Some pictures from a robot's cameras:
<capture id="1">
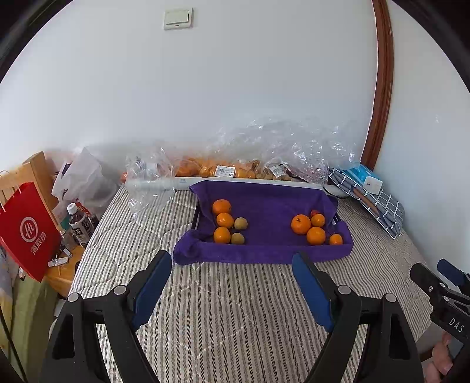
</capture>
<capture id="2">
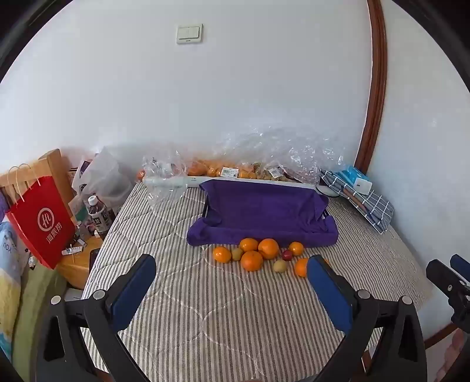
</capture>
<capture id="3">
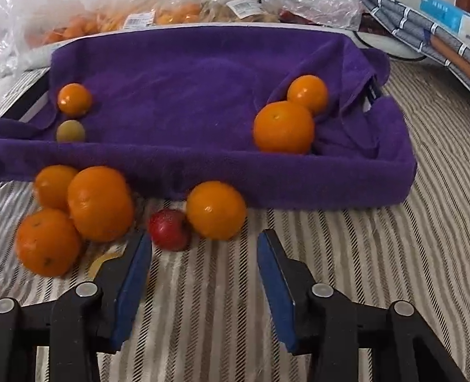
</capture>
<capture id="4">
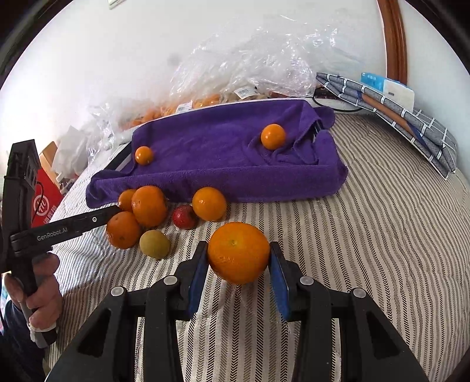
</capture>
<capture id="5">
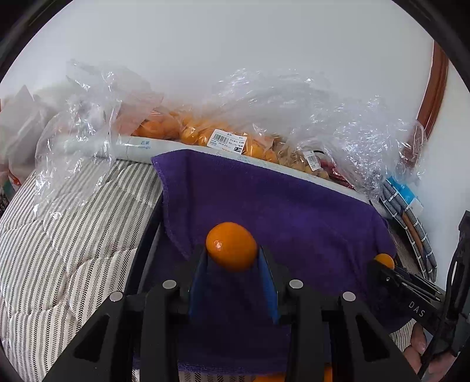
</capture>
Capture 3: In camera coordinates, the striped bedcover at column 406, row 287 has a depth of 0.13 m.
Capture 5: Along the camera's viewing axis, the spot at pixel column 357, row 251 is 0.19 m out.
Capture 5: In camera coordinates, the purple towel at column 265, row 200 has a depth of 0.22 m.
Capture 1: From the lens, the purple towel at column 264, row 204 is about 0.44 m away.
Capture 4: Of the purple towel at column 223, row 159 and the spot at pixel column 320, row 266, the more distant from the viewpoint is the purple towel at column 223, row 159.
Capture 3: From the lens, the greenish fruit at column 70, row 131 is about 0.19 m away.
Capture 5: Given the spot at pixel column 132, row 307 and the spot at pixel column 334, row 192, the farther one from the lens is the spot at pixel column 334, row 192.
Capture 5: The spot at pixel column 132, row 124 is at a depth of 0.20 m.
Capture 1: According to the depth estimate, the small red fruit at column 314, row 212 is 0.40 m from the camera.
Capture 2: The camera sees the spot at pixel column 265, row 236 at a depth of 0.37 m.
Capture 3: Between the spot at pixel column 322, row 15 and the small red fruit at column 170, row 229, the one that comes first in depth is the small red fruit at column 170, row 229.
